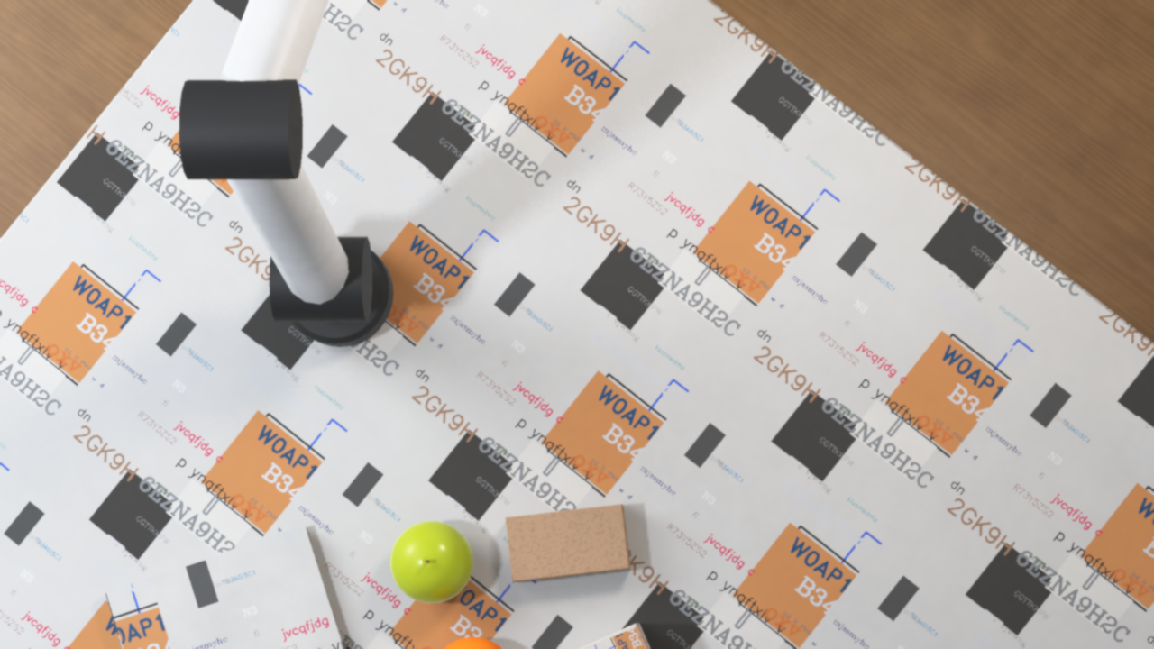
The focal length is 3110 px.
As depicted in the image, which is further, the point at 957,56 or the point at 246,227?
the point at 957,56

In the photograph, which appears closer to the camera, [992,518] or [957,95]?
[992,518]

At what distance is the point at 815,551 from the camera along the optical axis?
2294mm

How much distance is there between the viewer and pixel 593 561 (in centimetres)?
227.7

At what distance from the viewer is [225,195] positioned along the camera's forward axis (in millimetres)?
2344

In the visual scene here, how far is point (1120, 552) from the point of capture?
2.281 m

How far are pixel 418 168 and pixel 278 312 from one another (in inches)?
7.57

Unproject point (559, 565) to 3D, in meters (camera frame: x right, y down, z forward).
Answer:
(-0.013, 0.177, 2.278)

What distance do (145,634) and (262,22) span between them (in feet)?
1.956

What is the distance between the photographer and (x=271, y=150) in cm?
185.4

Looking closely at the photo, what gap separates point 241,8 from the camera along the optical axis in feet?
7.732

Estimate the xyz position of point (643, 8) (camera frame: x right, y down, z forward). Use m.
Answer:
(0.050, -0.238, 2.339)

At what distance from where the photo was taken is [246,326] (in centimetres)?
233.4

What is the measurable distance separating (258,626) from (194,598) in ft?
0.171

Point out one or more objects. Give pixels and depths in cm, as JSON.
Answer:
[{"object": "box", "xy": [568, 543], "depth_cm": 228.0}]

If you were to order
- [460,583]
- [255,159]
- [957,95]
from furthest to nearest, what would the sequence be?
[957,95], [460,583], [255,159]

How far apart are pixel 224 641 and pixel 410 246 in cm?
32.5

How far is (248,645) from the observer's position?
2.298 meters
